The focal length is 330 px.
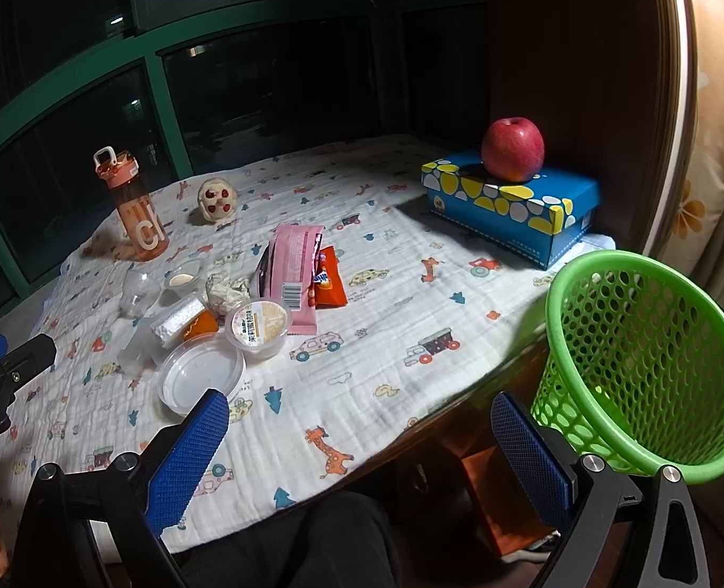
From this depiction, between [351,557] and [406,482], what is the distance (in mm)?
148

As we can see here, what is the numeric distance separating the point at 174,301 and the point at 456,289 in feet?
1.253

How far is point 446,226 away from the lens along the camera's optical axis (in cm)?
47.0

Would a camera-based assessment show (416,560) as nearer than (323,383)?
No

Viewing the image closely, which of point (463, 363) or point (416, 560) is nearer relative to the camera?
point (463, 363)

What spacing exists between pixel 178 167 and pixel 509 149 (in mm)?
724

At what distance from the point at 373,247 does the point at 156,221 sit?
0.416 m

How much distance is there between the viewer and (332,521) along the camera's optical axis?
0.288 meters

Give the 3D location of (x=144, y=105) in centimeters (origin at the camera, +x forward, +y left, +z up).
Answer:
(54.9, 51.5, 45.3)

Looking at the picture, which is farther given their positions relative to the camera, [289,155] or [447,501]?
[289,155]

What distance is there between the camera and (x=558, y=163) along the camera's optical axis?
0.406 m

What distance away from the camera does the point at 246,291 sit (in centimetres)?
35.5

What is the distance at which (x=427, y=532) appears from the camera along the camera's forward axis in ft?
1.947

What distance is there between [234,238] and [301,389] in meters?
0.350

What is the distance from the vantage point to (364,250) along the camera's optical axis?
0.446 metres

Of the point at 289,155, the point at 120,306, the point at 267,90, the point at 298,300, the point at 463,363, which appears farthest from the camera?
the point at 289,155

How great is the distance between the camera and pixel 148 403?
0.284m

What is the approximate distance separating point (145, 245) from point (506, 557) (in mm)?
827

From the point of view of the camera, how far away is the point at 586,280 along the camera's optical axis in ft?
0.953

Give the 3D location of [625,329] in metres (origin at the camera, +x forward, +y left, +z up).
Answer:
(0.320, -0.342, -0.044)

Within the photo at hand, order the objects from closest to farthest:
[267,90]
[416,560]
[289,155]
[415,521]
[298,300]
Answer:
[298,300] → [416,560] → [415,521] → [267,90] → [289,155]

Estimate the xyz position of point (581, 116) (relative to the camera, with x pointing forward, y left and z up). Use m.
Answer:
(0.331, -0.309, 0.251)

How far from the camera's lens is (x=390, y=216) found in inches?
20.12
